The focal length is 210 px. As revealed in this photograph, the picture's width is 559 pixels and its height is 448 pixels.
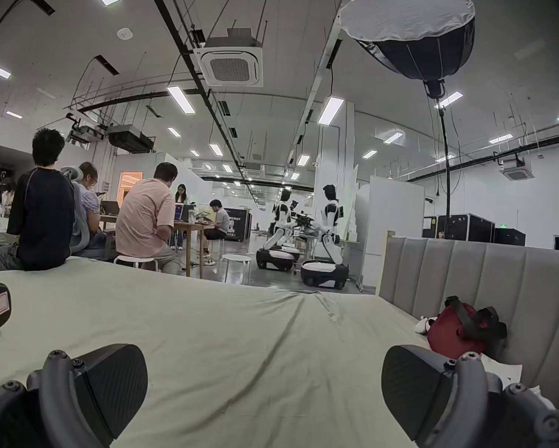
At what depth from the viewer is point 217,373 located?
34.3 centimetres

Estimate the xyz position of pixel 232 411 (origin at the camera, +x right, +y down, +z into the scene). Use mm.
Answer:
(-73, 307, 249)

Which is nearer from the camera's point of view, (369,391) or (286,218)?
(369,391)

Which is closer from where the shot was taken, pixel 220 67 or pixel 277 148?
pixel 220 67

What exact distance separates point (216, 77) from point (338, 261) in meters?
3.63

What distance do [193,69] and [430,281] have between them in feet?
14.79

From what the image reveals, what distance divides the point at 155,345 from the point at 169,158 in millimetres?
7546

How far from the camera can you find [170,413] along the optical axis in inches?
8.21

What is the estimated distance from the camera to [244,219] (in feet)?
25.78

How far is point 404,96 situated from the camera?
4.72 metres

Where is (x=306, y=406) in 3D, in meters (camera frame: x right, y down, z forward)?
(0.054, 0.323, 0.283)

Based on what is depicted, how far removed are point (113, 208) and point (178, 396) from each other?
2714mm

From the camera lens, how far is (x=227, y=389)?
30.4cm

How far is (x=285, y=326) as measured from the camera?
62.4 cm

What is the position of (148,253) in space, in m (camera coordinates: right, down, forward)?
(-0.991, 0.206, 1.388)

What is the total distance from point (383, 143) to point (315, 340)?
7.85 meters

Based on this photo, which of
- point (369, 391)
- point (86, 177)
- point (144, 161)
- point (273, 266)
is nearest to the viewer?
point (369, 391)

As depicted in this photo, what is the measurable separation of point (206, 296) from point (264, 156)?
8.46 m

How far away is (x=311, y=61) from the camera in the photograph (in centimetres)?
422.6

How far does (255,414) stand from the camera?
25.2cm

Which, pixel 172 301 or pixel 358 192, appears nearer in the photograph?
pixel 172 301

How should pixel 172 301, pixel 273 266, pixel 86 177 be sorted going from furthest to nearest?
pixel 273 266, pixel 86 177, pixel 172 301

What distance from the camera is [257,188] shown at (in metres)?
8.32
